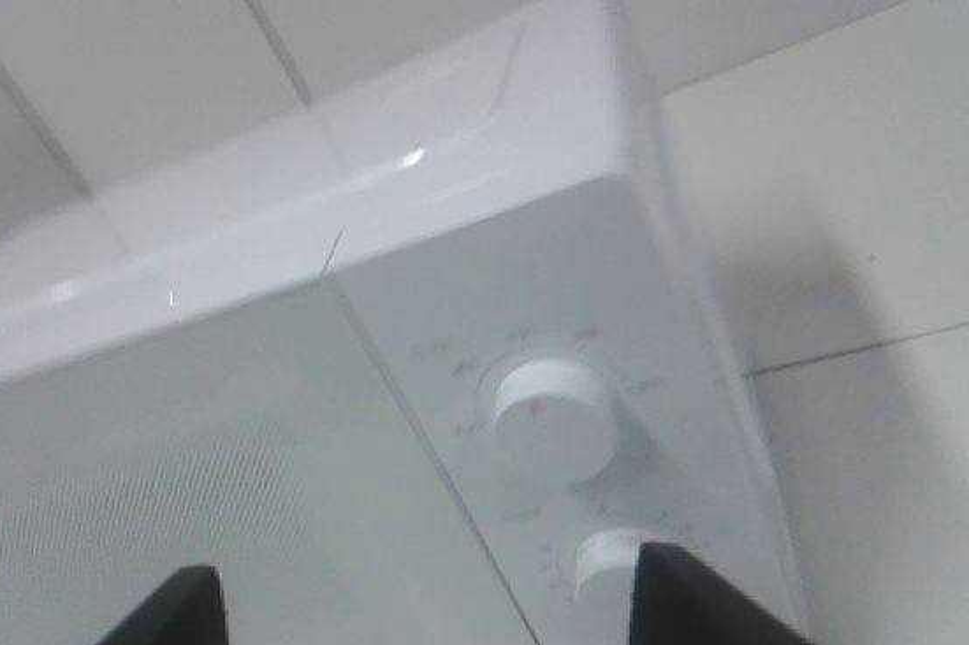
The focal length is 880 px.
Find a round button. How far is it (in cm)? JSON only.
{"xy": [553, 412], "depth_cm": 25.1}
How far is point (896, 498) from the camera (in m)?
0.423
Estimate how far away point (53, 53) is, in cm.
83.3
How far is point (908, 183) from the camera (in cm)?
64.3
